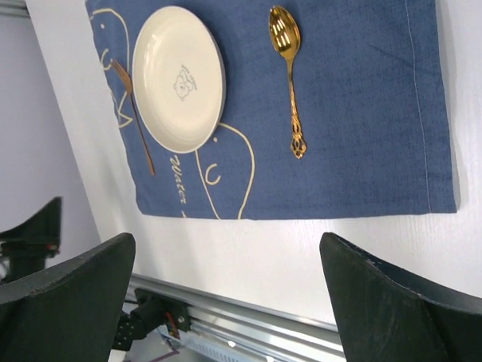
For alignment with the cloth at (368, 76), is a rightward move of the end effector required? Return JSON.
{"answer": true}
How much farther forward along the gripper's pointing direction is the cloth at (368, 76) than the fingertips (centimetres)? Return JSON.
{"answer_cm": 19.9}
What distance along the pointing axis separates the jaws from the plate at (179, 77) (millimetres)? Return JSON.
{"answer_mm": 354}
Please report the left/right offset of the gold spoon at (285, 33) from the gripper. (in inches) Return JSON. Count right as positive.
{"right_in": 2.3}
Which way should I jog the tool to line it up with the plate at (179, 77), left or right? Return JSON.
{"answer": "left"}
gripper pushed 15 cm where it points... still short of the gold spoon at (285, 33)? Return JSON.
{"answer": true}
